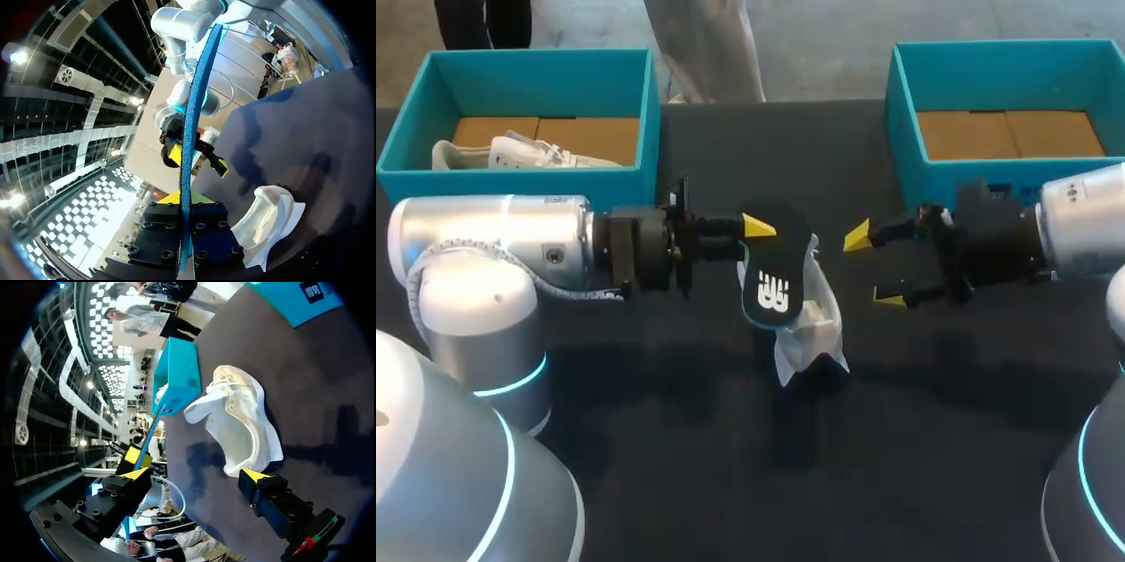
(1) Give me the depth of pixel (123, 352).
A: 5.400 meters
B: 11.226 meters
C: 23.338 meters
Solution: A: 5.400 meters
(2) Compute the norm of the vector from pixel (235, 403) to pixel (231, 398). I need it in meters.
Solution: 0.012 meters
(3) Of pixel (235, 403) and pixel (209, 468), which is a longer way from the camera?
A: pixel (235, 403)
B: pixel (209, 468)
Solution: B: pixel (209, 468)
